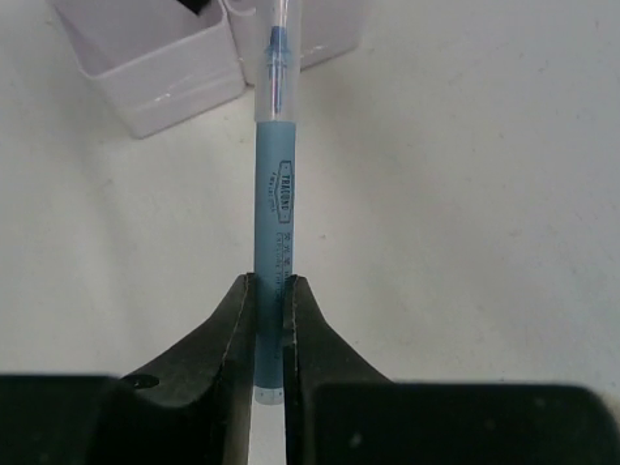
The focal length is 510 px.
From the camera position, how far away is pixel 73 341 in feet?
1.029

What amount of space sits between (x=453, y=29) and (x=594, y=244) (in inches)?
7.31

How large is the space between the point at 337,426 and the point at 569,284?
0.305 meters

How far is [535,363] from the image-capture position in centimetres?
28.9

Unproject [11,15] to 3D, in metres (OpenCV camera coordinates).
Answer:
(-0.256, -0.186, 0.426)

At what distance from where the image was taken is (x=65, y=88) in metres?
0.391

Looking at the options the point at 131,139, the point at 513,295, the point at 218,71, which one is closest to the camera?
the point at 513,295

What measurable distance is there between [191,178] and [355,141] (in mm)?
116

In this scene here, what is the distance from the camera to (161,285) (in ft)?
1.060

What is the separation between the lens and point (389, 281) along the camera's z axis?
313mm

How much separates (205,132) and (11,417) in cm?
34.8

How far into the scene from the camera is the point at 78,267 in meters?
0.332

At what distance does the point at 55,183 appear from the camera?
1.175 feet

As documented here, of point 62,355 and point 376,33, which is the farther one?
point 376,33

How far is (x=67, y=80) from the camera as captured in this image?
394 mm

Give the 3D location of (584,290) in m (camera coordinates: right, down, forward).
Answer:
(0.161, 0.034, 0.303)

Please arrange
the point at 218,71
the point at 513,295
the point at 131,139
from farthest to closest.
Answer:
the point at 131,139
the point at 218,71
the point at 513,295

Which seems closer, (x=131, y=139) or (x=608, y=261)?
(x=608, y=261)

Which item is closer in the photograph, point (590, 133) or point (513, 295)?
point (513, 295)

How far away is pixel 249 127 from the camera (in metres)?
0.363

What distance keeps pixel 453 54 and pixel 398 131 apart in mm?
77

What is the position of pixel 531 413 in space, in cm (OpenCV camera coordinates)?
(1.4, 1.2, 3.3)

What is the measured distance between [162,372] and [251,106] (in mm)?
314
